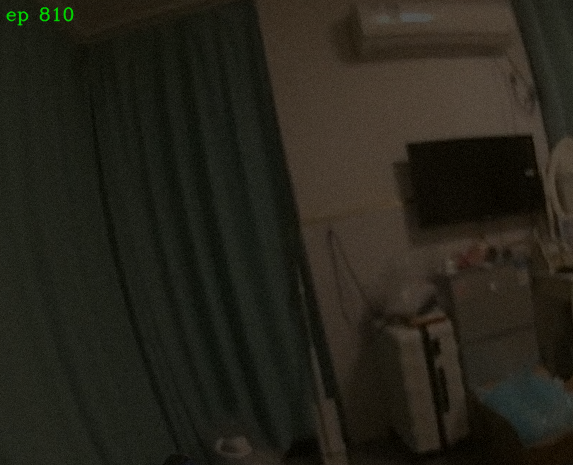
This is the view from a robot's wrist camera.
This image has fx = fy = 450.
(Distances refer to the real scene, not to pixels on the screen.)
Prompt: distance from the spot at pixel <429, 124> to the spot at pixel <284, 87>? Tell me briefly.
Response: Best guess: 0.73 metres.

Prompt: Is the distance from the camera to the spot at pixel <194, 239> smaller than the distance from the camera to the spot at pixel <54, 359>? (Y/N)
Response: N

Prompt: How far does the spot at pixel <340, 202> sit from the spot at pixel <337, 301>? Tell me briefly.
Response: roughly 0.47 metres

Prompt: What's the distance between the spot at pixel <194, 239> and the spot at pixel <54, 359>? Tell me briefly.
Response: roughly 0.97 metres

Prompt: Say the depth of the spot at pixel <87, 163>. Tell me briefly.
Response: Approximately 1.95 metres.

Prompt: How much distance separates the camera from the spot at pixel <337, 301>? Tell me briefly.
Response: Roughly 2.08 metres from the viewpoint.

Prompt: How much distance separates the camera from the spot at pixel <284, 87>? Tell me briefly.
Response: 2.14 metres.

